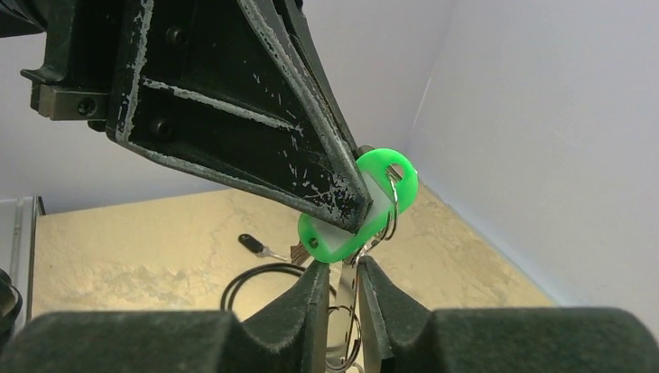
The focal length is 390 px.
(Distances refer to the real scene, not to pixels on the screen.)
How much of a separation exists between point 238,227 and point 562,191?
54.9 centimetres

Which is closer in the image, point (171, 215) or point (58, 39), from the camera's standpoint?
point (58, 39)

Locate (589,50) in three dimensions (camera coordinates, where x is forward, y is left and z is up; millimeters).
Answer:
(575, -400, 210)

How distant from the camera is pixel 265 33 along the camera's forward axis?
0.114 meters

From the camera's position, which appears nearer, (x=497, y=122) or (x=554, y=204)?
(x=554, y=204)

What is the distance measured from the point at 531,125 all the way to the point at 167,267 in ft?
2.094

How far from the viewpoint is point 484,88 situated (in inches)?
29.56

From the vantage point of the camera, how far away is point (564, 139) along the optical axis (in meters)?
0.627

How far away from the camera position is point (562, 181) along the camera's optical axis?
25.11 inches

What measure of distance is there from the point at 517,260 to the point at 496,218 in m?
0.091

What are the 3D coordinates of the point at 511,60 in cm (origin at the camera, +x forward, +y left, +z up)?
(69.1, -33.1, 23.0)

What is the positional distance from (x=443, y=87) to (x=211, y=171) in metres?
0.796

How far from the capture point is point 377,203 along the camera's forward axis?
12.4cm

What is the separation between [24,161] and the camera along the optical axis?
0.591 m

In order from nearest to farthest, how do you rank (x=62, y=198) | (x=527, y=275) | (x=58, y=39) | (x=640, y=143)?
(x=58, y=39) → (x=640, y=143) → (x=62, y=198) → (x=527, y=275)

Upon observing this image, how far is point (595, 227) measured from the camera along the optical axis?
601 mm

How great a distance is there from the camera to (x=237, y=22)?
0.397 ft

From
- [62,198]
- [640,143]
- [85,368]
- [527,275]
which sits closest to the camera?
[85,368]

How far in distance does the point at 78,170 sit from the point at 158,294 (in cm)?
25.9

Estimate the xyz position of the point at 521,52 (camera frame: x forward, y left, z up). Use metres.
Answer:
(0.673, -0.341, 0.237)

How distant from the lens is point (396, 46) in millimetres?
782

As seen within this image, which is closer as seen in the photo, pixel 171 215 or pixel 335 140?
pixel 335 140
